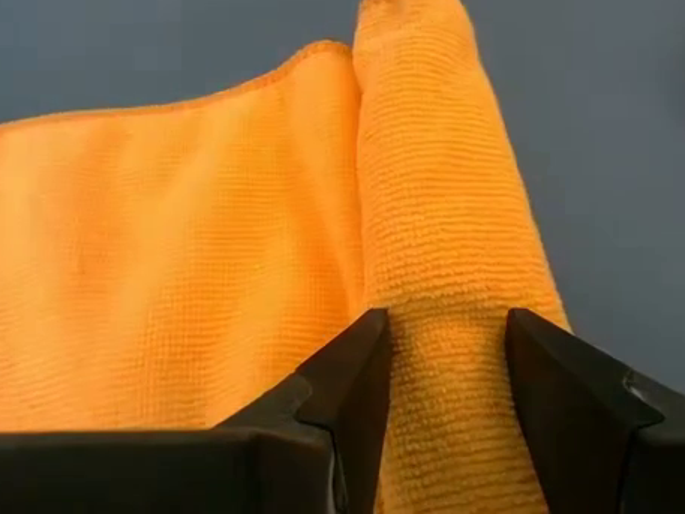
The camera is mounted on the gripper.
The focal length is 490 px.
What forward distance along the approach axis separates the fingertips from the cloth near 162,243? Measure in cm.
3.3cm
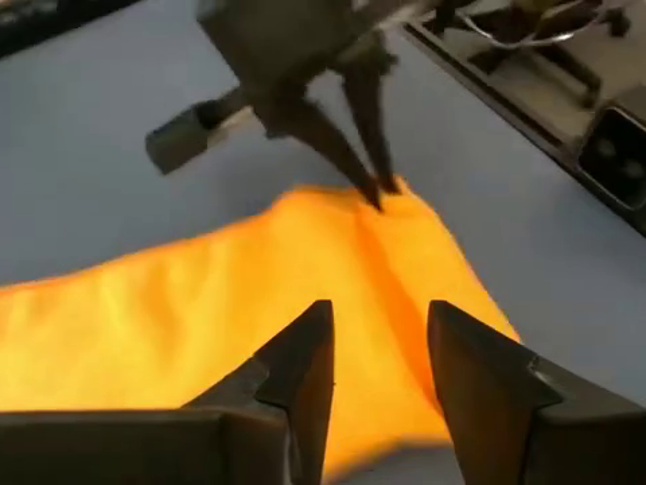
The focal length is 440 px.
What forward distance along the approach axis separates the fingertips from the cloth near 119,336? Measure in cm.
9.6cm
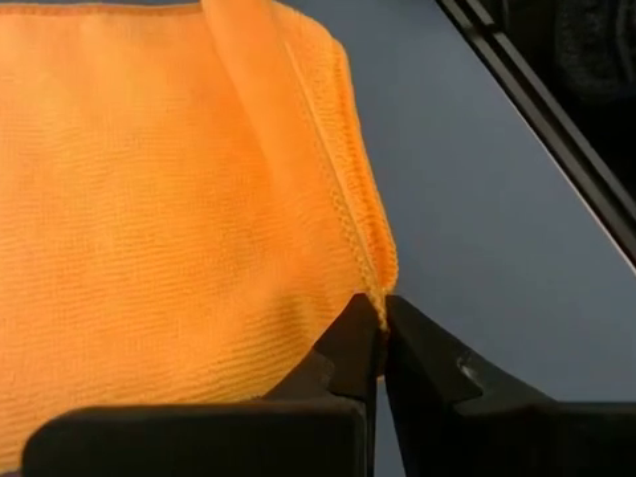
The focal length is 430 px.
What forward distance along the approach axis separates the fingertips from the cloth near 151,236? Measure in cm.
3.6cm
